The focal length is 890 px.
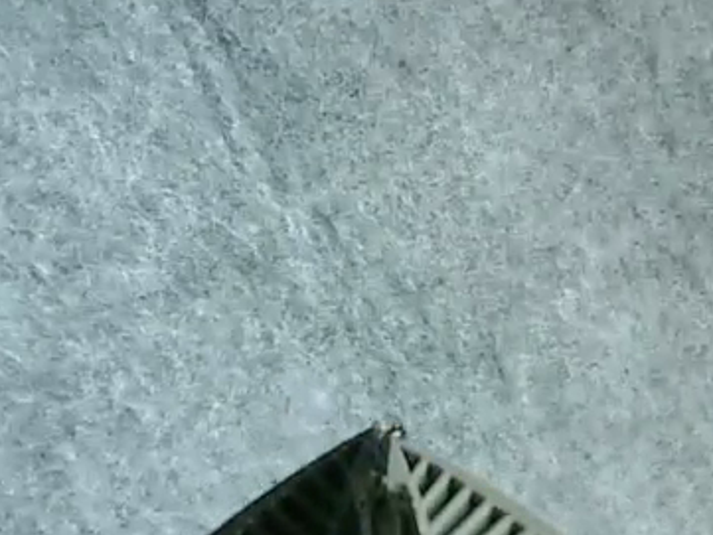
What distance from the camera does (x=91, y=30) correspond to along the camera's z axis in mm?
172

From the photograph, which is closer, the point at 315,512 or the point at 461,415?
the point at 315,512

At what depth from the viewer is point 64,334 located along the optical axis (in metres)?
0.17

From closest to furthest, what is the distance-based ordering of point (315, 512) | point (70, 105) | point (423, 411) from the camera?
point (315, 512) < point (70, 105) < point (423, 411)

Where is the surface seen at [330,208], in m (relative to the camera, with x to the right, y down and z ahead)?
(-0.005, -0.012, 0.186)

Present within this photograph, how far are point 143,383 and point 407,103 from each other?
0.08 m

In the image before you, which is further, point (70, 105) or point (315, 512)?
point (70, 105)

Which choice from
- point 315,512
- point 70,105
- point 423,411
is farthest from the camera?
point 423,411

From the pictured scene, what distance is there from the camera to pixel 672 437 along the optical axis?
21.1 cm

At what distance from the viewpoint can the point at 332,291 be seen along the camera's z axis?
0.614 feet

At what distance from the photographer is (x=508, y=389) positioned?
0.20 metres

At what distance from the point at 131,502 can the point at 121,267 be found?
47 millimetres

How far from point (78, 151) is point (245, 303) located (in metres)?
0.04

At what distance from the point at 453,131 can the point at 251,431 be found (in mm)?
76

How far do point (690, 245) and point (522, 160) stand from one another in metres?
0.05

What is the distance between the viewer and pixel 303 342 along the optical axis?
0.19 m

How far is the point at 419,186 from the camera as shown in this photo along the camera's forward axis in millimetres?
190

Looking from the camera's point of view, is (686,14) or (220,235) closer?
(220,235)

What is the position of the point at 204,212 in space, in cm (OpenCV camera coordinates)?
(-3.0, -1.1, 18.0)

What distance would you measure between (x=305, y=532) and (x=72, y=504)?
0.09 m

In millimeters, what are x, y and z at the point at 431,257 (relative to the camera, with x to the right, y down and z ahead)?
(16, -2, 192)

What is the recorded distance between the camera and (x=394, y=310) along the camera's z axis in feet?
0.63

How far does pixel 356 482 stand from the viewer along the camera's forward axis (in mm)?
118
